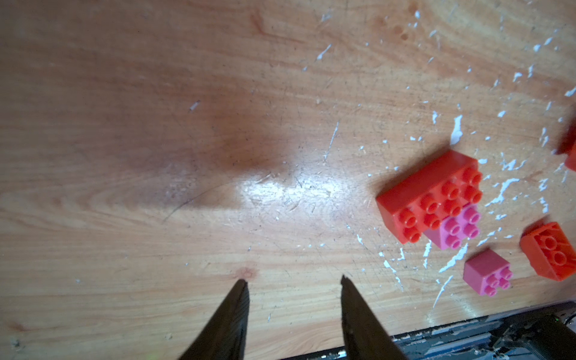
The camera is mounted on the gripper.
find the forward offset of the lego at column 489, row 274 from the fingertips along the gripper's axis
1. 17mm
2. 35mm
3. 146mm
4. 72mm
4
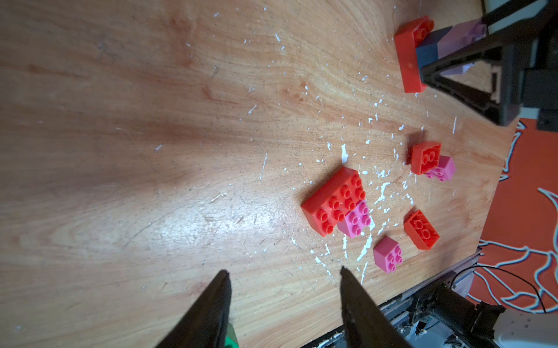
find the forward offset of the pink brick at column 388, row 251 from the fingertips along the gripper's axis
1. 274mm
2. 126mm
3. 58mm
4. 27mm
2
